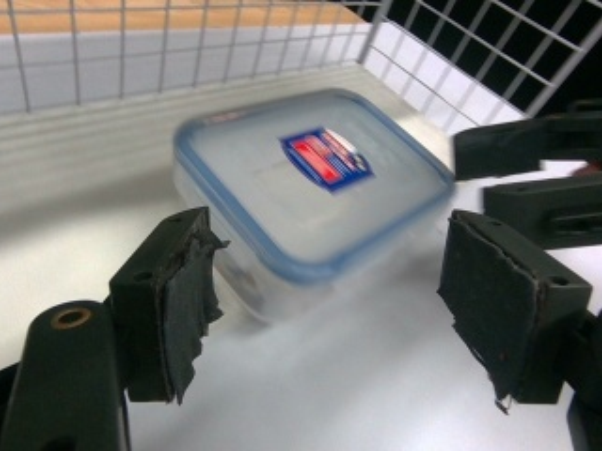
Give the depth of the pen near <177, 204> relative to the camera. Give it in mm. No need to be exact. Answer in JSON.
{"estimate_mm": null}
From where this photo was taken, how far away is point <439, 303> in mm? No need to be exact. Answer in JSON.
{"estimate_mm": 242}
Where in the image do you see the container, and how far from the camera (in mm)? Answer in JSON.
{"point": [313, 188], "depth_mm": 170}
